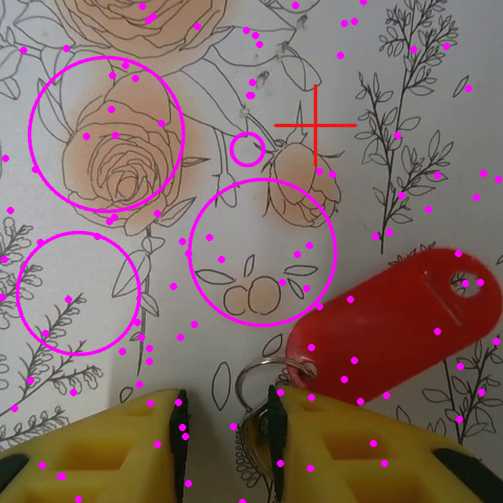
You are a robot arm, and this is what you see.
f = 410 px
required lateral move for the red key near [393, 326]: Right.
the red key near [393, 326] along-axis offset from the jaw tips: 7 mm.
